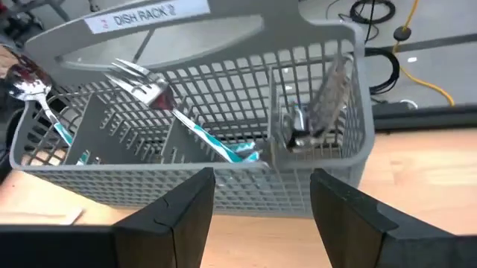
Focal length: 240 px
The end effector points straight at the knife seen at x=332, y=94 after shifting 54 millimetres to the right and 24 millimetres up.
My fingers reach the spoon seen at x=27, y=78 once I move 213 millimetres to the left, 27 millimetres up and 136 millimetres forward.
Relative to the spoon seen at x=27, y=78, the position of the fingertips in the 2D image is lower.
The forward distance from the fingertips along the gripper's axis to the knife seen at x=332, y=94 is 73 millimetres.
